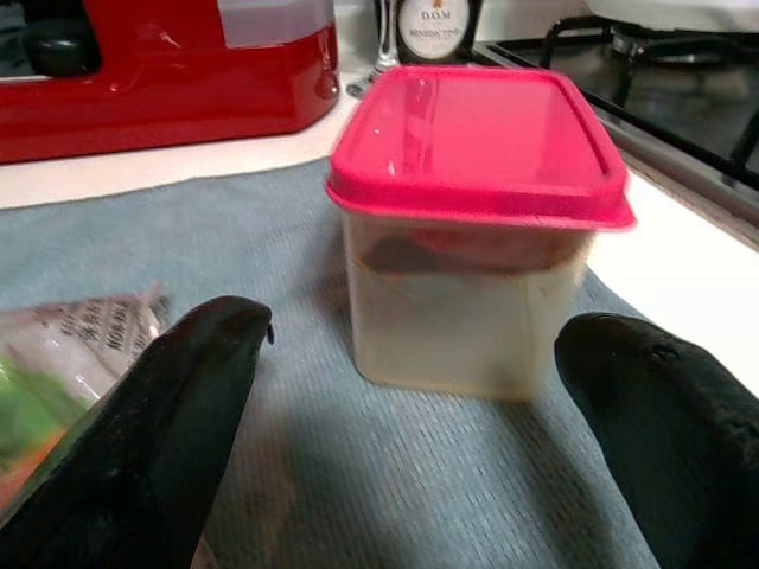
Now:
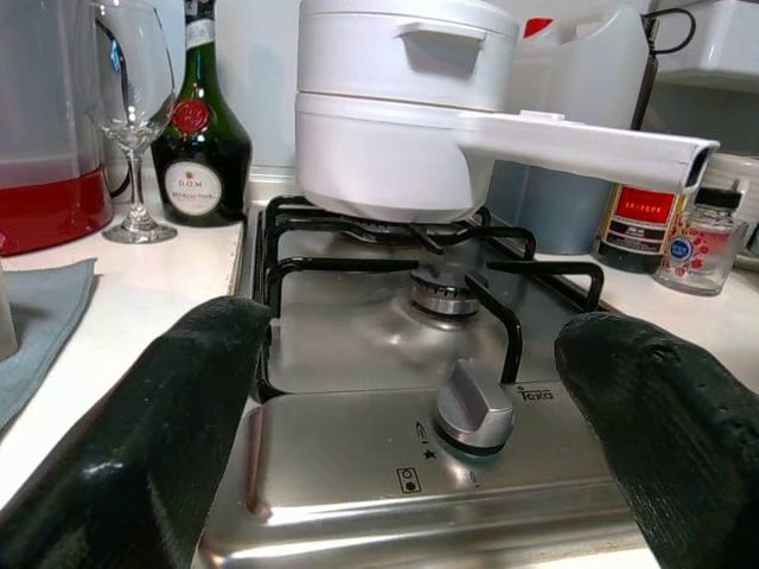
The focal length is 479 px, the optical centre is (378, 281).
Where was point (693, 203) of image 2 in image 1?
out of view
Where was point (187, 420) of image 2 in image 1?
on the gripper
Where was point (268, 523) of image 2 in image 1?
out of view
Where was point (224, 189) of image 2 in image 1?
[469, 20]
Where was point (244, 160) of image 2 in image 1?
out of view
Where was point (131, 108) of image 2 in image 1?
out of view
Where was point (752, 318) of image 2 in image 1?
out of view
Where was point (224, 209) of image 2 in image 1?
[463, 47]
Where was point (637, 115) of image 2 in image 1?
out of view
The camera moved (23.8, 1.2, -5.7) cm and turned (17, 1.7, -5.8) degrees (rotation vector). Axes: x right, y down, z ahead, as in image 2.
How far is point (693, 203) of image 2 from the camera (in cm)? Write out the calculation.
In image 1: out of view, so can't triangulate
Estimated depth ~ 48.7 cm
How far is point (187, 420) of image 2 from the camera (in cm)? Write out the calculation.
In image 1: it moves with the camera, so can't triangulate
Estimated depth ~ 6.5 cm
